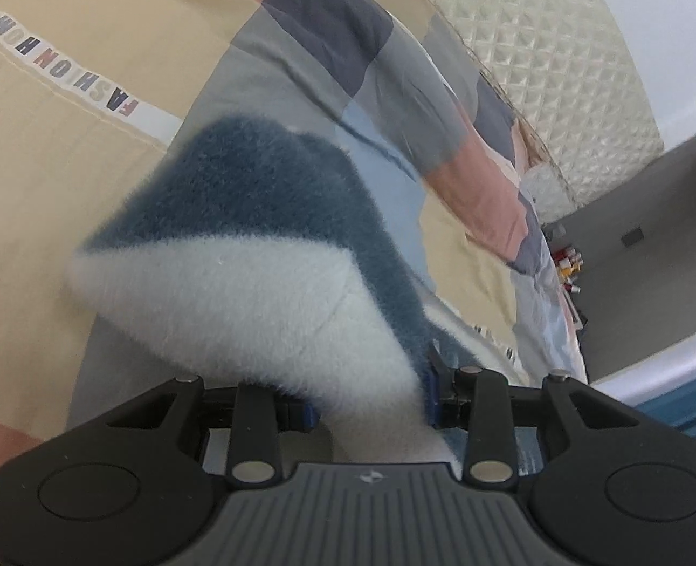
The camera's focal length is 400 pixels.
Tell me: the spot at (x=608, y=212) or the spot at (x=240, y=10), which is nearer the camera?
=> the spot at (x=240, y=10)
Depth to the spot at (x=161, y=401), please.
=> 9.0 cm
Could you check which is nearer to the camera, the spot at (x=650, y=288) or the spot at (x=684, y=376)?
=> the spot at (x=650, y=288)
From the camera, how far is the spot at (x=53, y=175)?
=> 19.1 cm
